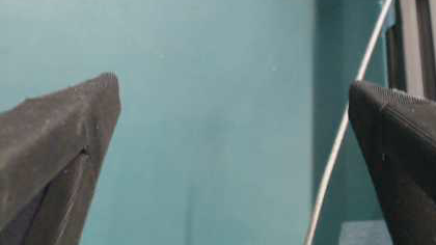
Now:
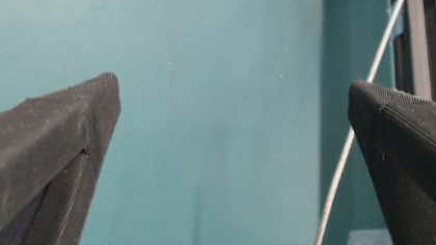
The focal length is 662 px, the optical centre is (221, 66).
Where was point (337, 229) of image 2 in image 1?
[329, 221]
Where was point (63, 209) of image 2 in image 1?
on the gripper
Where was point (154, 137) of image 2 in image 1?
[146, 130]
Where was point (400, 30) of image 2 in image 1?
[392, 22]
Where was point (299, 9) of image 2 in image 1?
[291, 2]
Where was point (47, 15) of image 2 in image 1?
[39, 9]
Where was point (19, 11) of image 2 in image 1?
[10, 6]
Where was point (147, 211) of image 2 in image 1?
[140, 204]
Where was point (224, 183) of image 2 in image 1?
[217, 176]
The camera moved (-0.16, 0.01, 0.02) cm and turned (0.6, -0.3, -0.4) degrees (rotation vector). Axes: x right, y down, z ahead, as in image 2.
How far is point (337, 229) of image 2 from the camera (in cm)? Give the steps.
Match in image 1: (329, 221)
Lens distortion: small
With the camera's turn undone = (329, 221) rotated by (-0.6, 0.3, 0.4) degrees = (332, 229)
Shift in x = 332 - 337 = -5 px, too small to triangulate
Depth ~ 26.0 cm
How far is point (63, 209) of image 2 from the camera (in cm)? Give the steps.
Match in image 1: it moves with the camera, so can't triangulate
Depth ~ 13.4 cm
